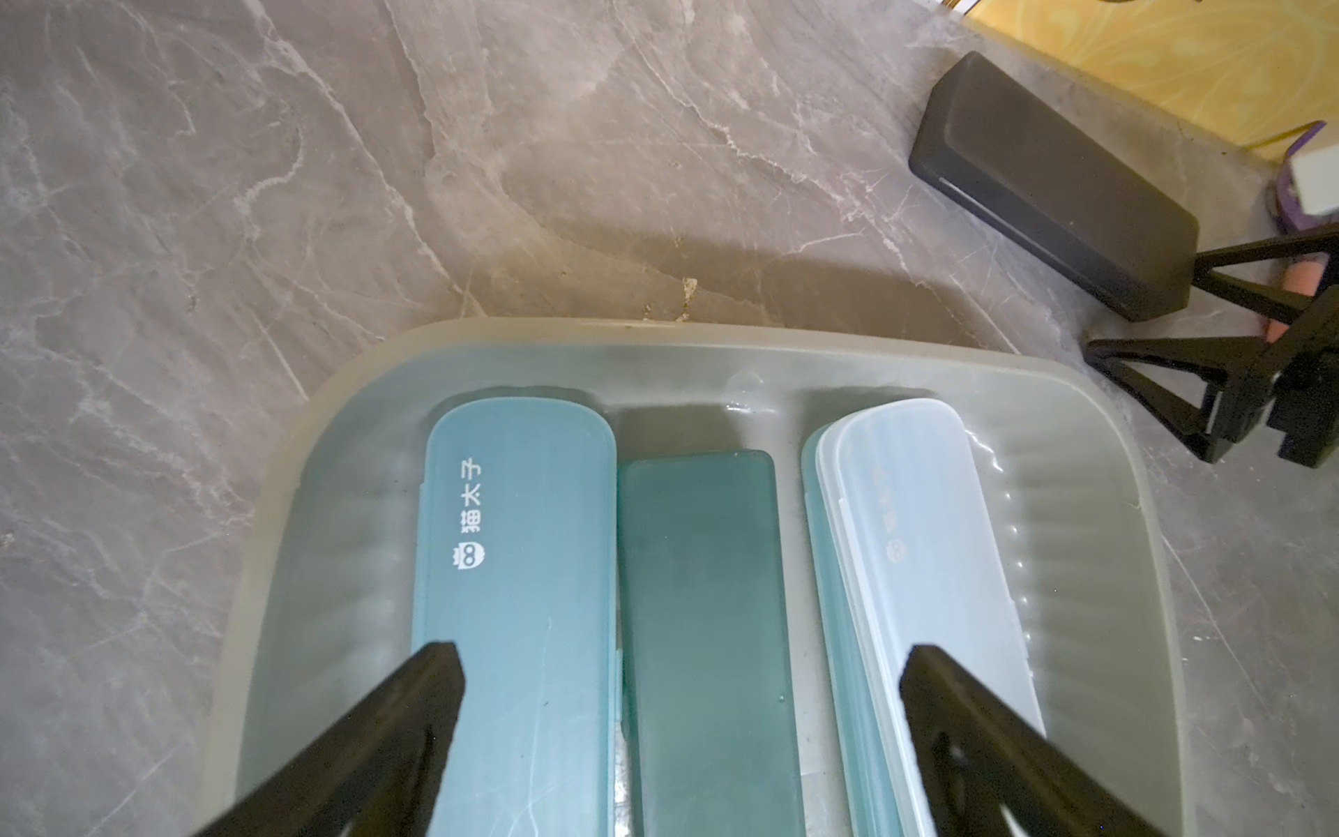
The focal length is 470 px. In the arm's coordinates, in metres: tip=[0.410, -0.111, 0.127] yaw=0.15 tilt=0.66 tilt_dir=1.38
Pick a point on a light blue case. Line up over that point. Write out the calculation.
Light blue case: pixel (513, 573)
Where the gripper would land: (611, 575)
Error right in the picture ≈ -0.038 m
Error up in the picture ≈ 0.003 m
Picture right, in the arm's axes = (cos(yaw), sin(yaw)) = (cos(0.15), sin(0.15)) = (0.989, 0.149)
Picture up, in the arm's axes = (-sin(yaw), cos(yaw)) = (-0.149, 0.989)
Move = error right · picture right + error up · picture up = -0.038 · (0.989, 0.149) + 0.003 · (-0.149, 0.989) = (-0.038, -0.003) m
Goal = tip + move = (0.410, -0.111) + (-0.038, -0.003) = (0.372, -0.114) m
Distance to move = √((-0.038)² + (-0.003)²) = 0.038 m
Lined up before moving (within 0.02 m)? 0.038 ≥ 0.02, so no
